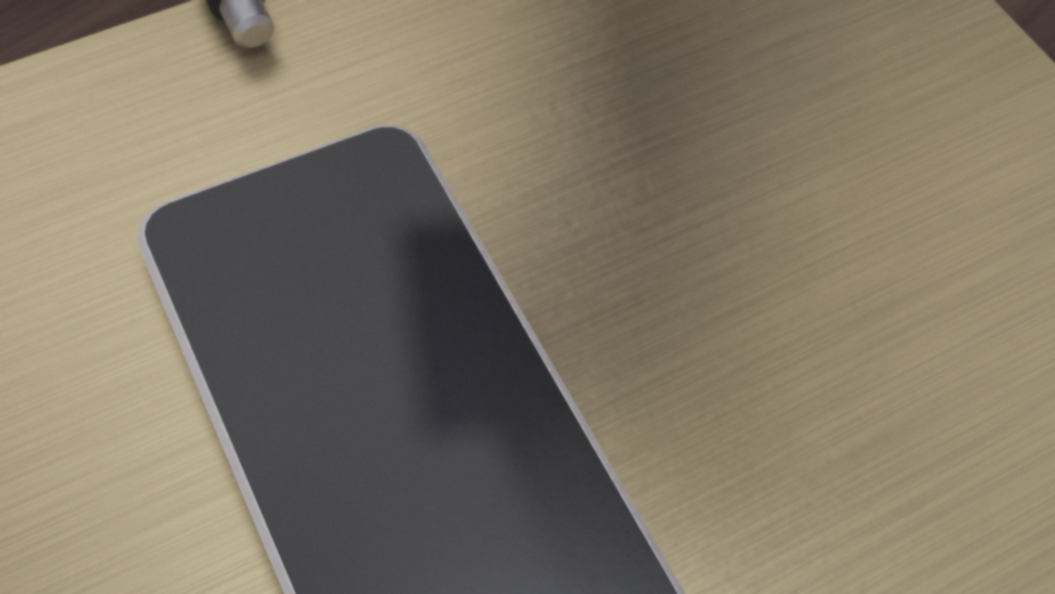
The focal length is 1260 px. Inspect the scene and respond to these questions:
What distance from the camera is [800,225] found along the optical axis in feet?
1.03

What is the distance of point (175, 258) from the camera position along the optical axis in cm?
29.2

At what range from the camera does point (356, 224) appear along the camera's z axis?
0.30 meters

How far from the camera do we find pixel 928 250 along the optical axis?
31.2cm

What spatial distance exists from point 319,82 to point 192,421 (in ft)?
0.33

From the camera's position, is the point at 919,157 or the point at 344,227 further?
the point at 919,157

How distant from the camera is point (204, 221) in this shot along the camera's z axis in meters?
0.30

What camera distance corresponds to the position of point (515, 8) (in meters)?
0.35

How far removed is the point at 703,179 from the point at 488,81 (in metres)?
0.06

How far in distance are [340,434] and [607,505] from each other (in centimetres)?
5.9

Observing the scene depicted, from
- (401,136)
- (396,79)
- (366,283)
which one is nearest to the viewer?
(366,283)

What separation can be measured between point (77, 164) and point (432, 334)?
0.10m

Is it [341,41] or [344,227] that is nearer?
[344,227]

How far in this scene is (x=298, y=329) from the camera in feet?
0.93

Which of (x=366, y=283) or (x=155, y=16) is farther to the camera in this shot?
(x=155, y=16)

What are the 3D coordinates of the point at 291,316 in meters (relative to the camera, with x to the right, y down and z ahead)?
(-0.054, 0.005, 0.285)

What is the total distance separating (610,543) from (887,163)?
0.433 feet

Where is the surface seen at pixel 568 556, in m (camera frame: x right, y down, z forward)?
(0.008, 0.054, 0.259)

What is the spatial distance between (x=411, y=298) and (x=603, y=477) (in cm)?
6.1

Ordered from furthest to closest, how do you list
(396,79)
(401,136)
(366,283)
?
(396,79) > (401,136) > (366,283)

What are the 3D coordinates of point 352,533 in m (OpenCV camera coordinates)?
(-0.036, 0.049, 0.260)

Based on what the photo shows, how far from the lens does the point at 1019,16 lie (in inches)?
14.08

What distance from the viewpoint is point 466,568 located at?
257 mm
